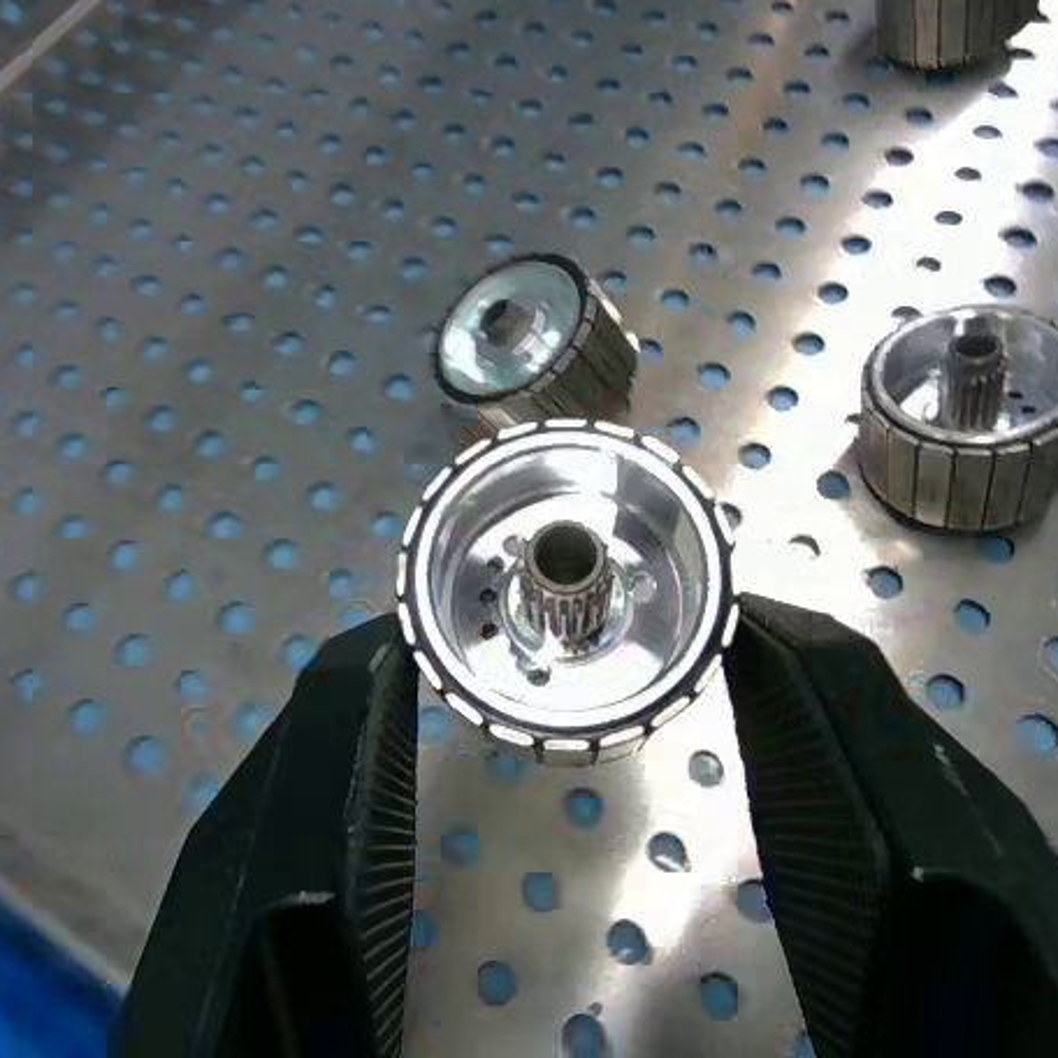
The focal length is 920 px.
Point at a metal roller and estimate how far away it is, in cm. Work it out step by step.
Position in the image: (950, 1)
Edge pixels: (878, 6), (1035, 6)
Size in the image = 1035 - 878 = 157 px
Real size ≈ 3.5 cm
Depth = focal length × real size / size in the image = 920 × 3.5 / 157 = 20.5 cm
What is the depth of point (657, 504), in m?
0.105
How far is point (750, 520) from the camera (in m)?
0.173
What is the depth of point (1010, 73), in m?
0.217
